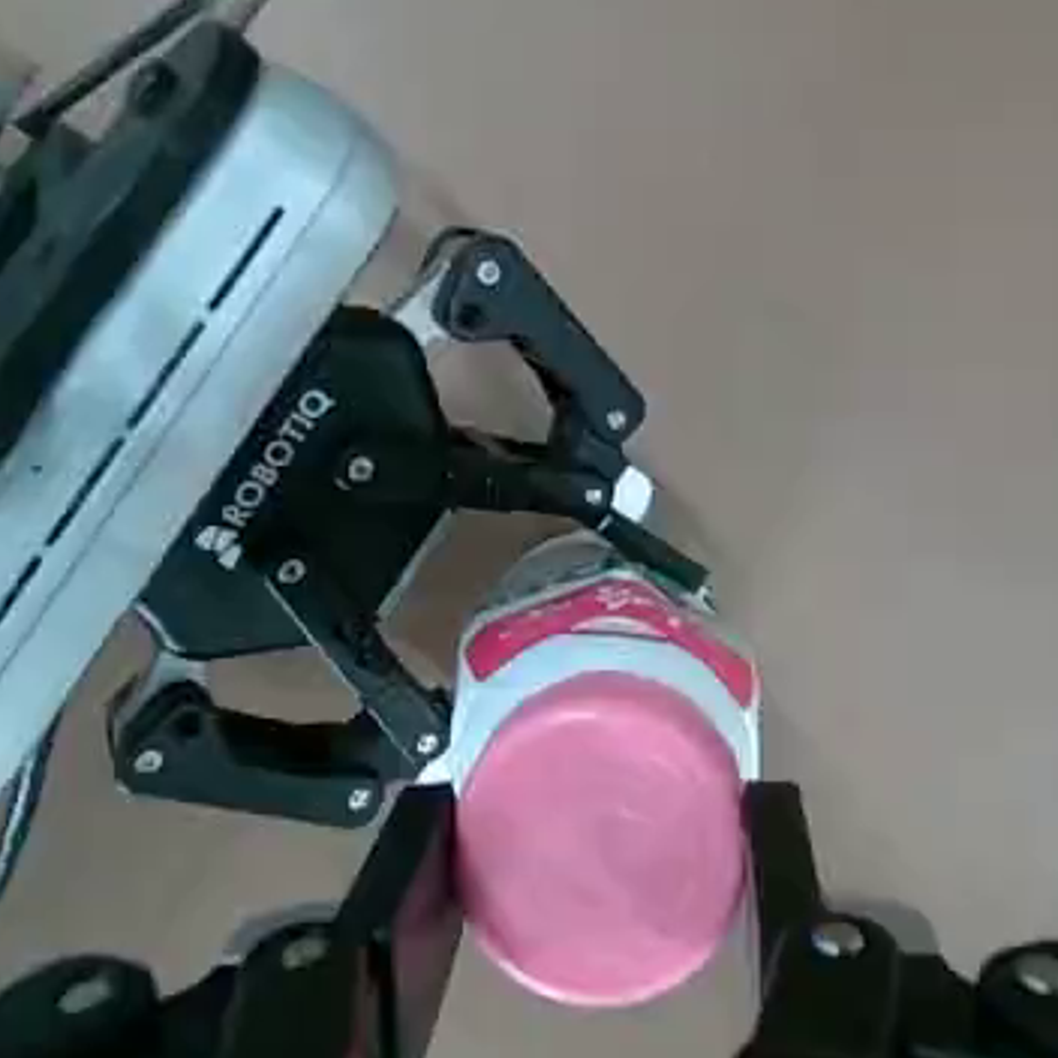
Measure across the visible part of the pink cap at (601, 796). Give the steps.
Real size ≈ 4.0 cm
Opposite edges: (601, 674), (601, 1005)
Apparent size = 1005 - 674 = 331 px
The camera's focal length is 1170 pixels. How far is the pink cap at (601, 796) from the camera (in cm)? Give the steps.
Distance = focal length · real size / apparent size = 1170 · 4.0 / 331 = 14.1 cm
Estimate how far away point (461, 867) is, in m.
0.143
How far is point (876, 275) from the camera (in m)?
0.352
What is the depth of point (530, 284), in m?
0.241
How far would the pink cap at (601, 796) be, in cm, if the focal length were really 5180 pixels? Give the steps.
Distance = focal length · real size / apparent size = 5180 · 4.0 / 331 = 62.6 cm
